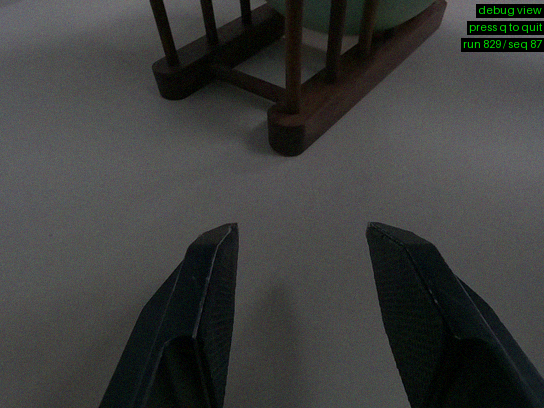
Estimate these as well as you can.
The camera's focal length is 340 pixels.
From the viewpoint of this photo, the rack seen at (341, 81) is 207 mm away.
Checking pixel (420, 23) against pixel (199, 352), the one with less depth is pixel (199, 352).
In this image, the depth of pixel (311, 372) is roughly 112 mm.
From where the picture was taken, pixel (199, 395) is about 66 mm away.
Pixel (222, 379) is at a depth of 75 mm.
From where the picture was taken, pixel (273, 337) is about 121 mm away.
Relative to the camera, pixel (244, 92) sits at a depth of 235 mm.
